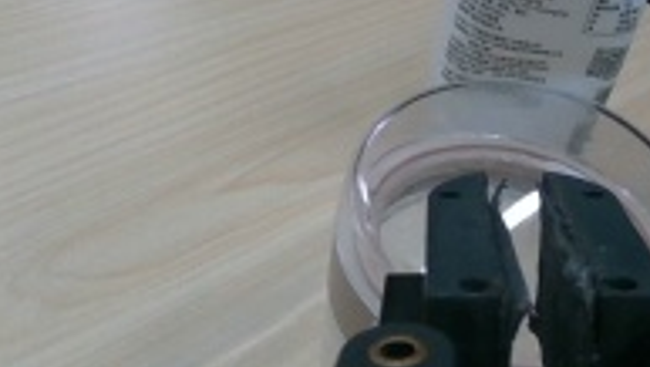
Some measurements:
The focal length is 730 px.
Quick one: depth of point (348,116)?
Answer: The camera is 0.358 m from point (348,116).
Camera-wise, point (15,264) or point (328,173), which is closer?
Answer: I'd say point (15,264).
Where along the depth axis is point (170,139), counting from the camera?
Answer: That's 0.332 m.
